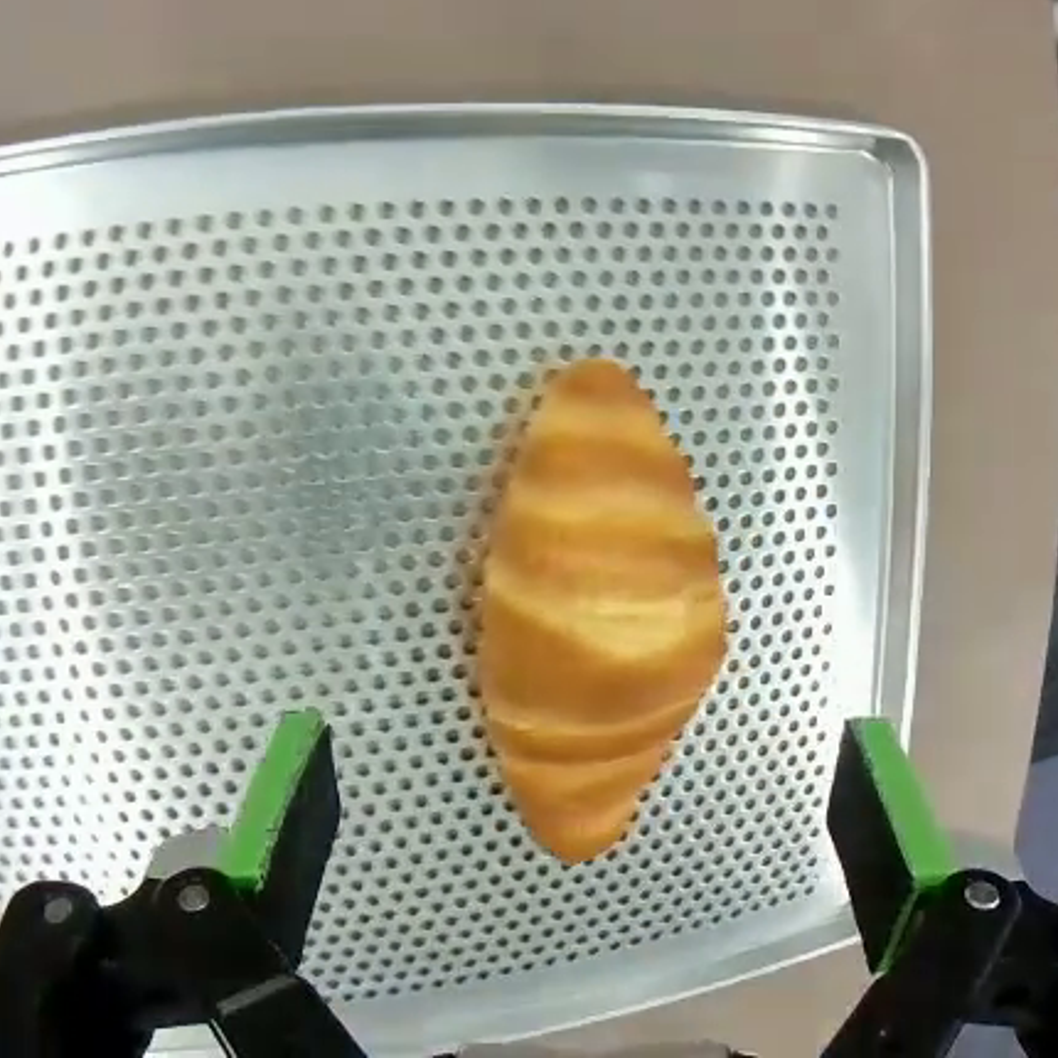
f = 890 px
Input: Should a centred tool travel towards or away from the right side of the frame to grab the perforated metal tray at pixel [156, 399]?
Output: away from
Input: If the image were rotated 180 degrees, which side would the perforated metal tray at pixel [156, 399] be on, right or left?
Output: right
